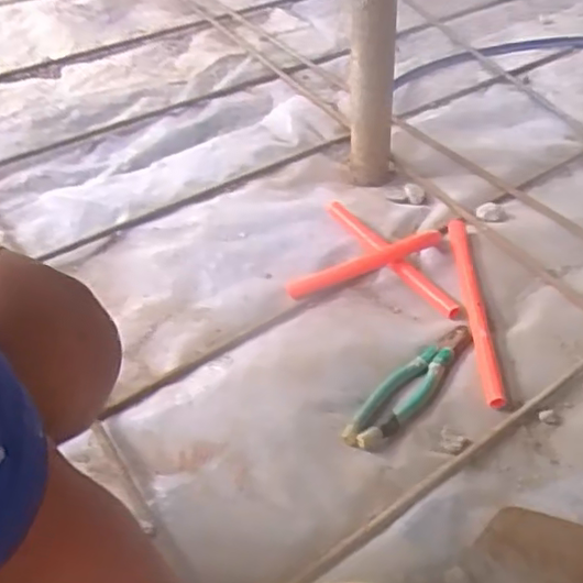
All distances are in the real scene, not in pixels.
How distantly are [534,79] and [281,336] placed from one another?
2.865ft

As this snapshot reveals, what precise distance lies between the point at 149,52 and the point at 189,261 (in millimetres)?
783

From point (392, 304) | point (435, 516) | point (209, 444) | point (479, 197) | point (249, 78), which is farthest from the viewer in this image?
point (249, 78)

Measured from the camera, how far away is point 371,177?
1.093 meters

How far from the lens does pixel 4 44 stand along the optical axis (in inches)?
63.67

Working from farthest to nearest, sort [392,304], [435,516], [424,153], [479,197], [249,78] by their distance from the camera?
[249,78] → [424,153] → [479,197] → [392,304] → [435,516]

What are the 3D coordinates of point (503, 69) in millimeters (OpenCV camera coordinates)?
(445, -463, 1402)

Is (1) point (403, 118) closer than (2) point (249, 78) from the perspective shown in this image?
Yes

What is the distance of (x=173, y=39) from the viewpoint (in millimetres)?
1609

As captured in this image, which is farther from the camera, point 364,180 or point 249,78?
point 249,78

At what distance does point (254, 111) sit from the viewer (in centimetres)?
129.0

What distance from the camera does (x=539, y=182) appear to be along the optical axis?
1.043 metres

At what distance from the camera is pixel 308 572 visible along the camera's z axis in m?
0.583

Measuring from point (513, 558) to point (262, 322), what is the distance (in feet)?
1.390

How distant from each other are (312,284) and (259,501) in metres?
0.330

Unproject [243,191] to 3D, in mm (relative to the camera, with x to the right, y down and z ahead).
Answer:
(-72, -154, 1076)

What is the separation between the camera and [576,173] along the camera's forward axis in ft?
3.493

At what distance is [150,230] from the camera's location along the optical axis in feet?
3.333

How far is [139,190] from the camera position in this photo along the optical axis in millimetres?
1099

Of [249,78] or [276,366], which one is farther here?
[249,78]

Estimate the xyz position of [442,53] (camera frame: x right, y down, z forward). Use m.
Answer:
(0.336, -0.523, 1.493)

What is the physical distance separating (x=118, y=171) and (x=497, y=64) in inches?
31.98

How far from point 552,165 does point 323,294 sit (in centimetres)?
48.0
